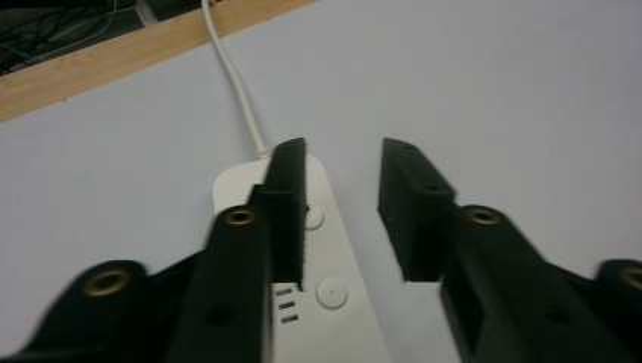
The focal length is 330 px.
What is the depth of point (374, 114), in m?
0.27
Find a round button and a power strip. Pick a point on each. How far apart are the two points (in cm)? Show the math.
Round button: at (333, 288), depth ≈ 16.0 cm
Power strip: at (326, 331), depth ≈ 15.1 cm
Gap in the image plane ≈ 1.8 cm
Depth gap = 16.0 - 15.1 = 0.9 cm
Total distance = √(gap in the image plane² + depth gap²) = √(1.8² + 0.9²) = 2.0 cm
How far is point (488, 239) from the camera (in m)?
0.07
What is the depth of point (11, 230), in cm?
21.1
